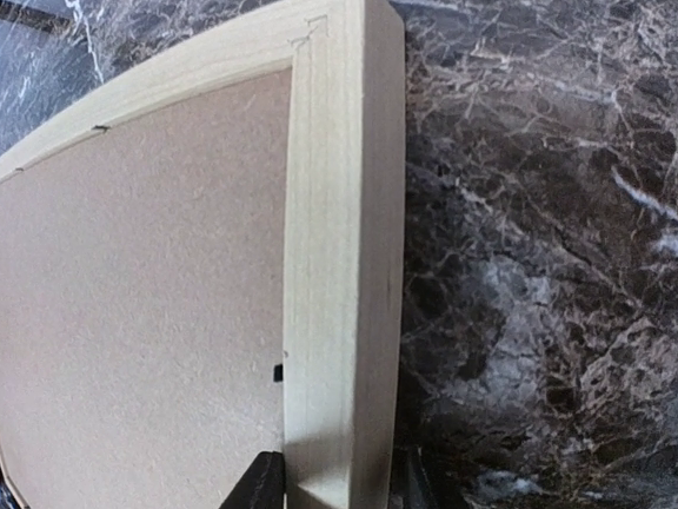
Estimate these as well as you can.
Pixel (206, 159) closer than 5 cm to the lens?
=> No
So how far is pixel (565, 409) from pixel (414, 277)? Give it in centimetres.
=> 4.9 cm
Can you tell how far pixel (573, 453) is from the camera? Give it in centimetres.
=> 7.7 cm
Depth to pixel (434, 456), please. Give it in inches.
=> 3.7 in
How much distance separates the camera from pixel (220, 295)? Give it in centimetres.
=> 10.9 cm
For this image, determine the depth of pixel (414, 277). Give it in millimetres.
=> 98 mm
